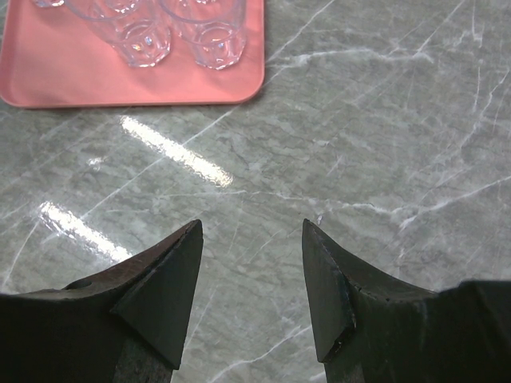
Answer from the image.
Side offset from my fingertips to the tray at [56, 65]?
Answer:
24 cm to the left
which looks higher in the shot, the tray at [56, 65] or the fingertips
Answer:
the tray at [56, 65]
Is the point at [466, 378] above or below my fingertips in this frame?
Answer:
below
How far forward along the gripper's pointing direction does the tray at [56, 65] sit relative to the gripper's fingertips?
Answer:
27 cm
